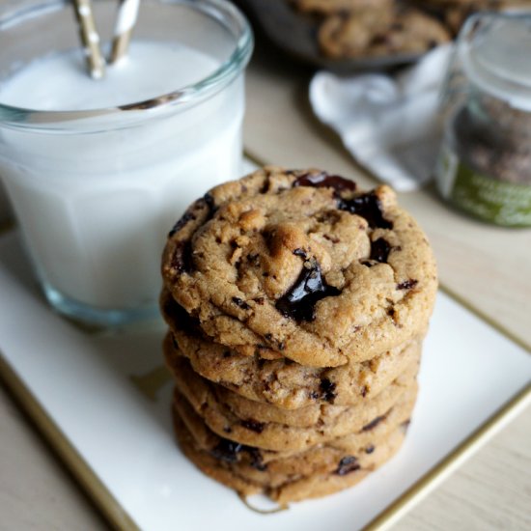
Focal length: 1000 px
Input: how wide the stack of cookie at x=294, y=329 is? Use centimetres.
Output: About 7.4 centimetres
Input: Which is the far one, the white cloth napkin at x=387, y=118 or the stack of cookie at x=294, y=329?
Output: The white cloth napkin
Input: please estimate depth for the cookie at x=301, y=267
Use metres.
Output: About 0.280 metres
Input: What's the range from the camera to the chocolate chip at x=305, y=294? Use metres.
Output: About 0.279 metres
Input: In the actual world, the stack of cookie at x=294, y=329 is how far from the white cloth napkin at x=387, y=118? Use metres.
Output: About 0.224 metres
